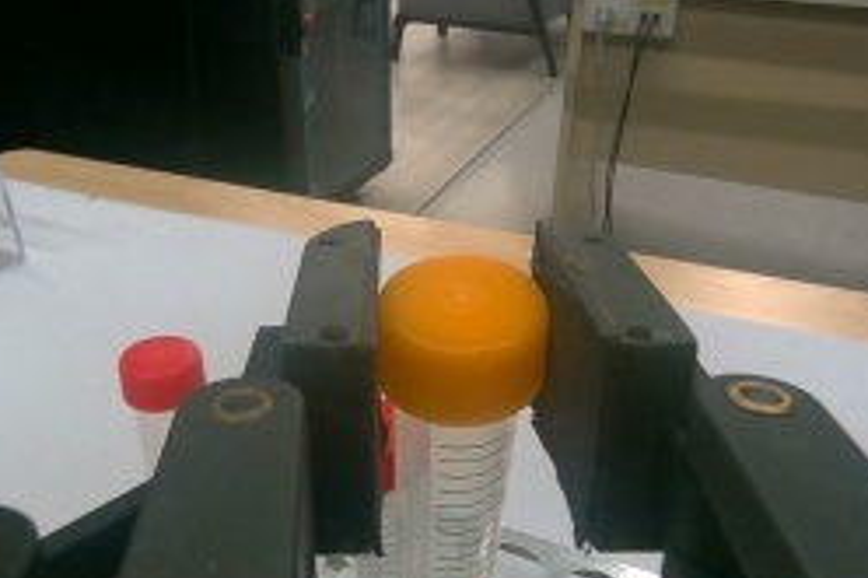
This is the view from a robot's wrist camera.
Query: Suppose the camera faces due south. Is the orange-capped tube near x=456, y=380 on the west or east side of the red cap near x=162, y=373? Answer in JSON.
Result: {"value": "west"}
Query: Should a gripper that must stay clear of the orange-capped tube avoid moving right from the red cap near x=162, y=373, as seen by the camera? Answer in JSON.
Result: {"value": "yes"}
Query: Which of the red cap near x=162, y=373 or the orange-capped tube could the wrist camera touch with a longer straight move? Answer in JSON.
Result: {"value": "the red cap"}
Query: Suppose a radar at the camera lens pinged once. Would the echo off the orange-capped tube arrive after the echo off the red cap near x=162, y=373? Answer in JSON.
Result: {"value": "no"}
